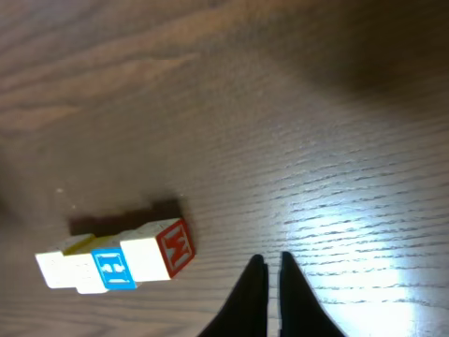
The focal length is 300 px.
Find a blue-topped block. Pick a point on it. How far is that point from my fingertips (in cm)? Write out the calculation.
Where the fingertips would meet: at (265, 278), depth: about 9.5 cm
Blue-topped block: at (110, 261), depth: about 20.0 cm
Forward = object depth - fingertip depth = 20.0 - 9.5 = 10.5 cm
Right of the fingertips: about -10.3 cm
Down from the fingertips: about 2.8 cm
Distance = sqrt(forward^2 + right^2 + down^2) = sqrt(10.5^2 + (-10.3)^2 + 2.8^2) = 15.0 cm
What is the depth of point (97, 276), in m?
0.21
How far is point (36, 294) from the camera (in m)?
0.29
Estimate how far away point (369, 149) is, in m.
0.16
